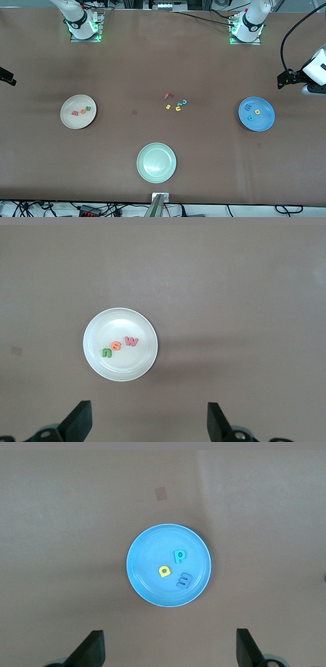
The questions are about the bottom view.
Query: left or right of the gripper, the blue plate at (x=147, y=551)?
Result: left
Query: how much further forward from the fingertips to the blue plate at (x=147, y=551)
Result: ~37.4cm
